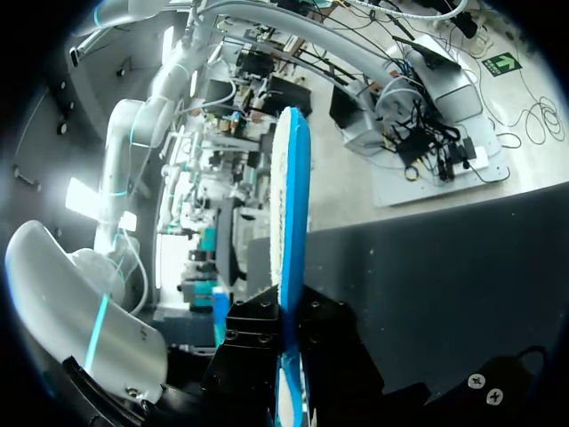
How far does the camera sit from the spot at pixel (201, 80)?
4.43 m
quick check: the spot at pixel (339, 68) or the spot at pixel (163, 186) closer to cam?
The spot at pixel (339, 68)
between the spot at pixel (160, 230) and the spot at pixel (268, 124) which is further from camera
The spot at pixel (268, 124)
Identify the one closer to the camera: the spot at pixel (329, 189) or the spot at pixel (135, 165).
The spot at pixel (329, 189)
